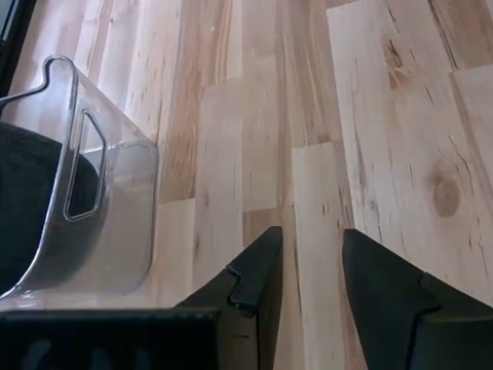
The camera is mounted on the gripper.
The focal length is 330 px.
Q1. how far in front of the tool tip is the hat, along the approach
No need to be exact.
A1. ~17 cm

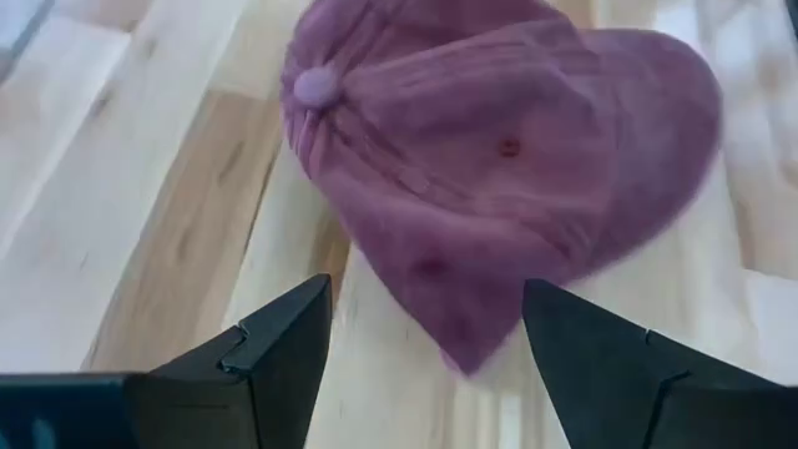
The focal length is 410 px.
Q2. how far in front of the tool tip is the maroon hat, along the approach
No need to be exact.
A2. ~5 cm

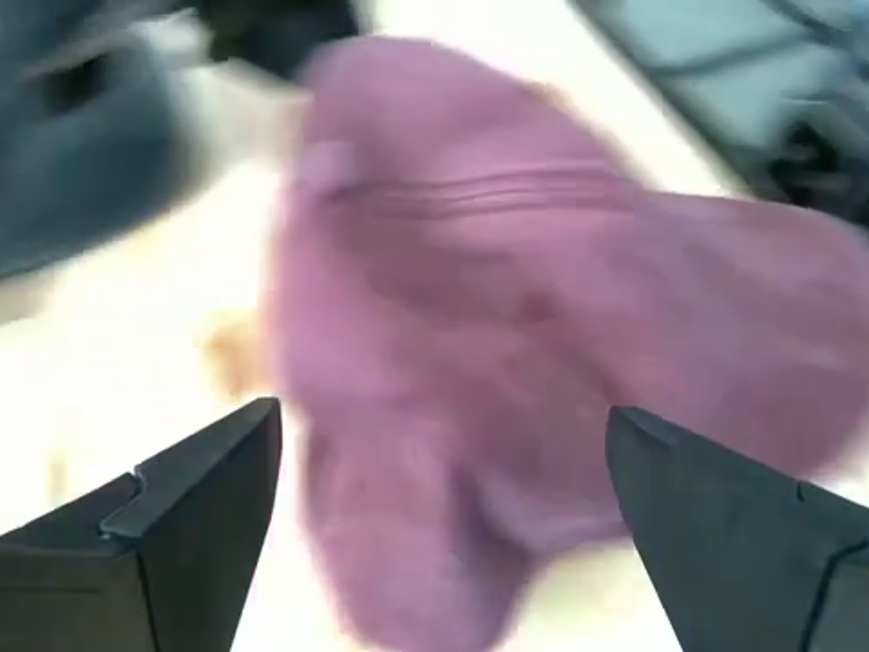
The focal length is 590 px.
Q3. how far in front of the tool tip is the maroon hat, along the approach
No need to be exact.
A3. ~9 cm

